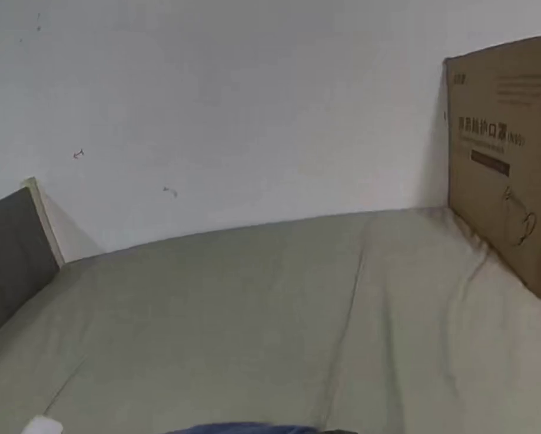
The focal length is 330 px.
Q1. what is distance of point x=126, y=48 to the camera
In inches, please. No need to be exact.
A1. The camera is 39 in from point x=126, y=48.

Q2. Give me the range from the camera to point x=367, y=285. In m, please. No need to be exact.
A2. Close to 0.62 m.

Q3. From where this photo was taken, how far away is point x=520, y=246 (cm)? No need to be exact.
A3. Estimated at 56 cm.

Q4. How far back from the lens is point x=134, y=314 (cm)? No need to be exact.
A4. Maybe 70 cm.

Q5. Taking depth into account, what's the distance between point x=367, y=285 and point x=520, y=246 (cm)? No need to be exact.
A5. Around 34 cm.

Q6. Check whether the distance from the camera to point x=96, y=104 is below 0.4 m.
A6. no

